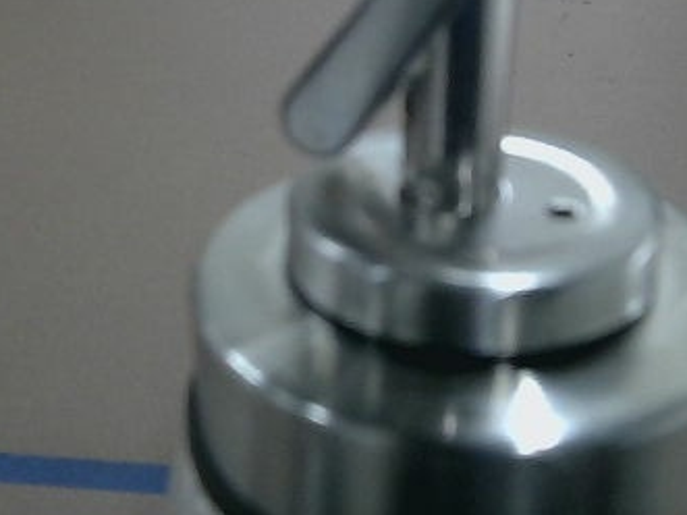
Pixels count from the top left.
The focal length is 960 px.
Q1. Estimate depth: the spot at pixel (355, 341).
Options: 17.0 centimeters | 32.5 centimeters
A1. 17.0 centimeters

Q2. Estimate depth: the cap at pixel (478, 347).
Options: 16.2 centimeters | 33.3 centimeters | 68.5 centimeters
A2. 16.2 centimeters

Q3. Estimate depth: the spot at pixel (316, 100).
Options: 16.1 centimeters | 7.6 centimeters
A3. 16.1 centimeters

